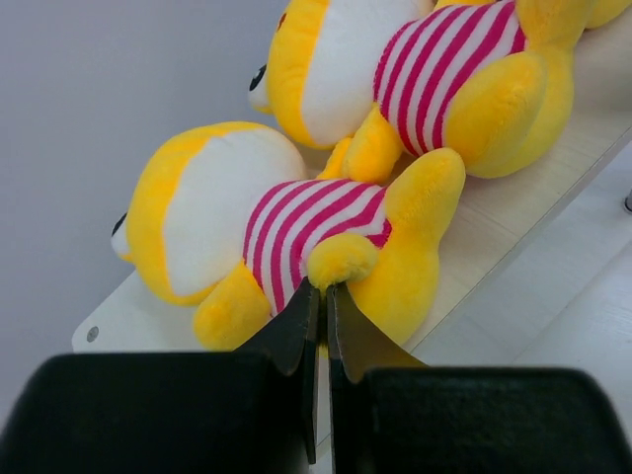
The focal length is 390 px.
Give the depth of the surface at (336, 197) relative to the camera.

Around 17.3 cm

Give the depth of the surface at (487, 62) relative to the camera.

Around 16.6 cm

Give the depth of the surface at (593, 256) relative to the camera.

Around 43.5 cm

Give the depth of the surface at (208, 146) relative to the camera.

Around 19.6 cm

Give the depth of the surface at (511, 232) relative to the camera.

Around 19.5 cm

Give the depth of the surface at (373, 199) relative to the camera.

Around 17.0 cm

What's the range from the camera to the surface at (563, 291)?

Around 42.9 cm

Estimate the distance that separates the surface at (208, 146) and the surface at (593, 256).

Around 44.4 cm

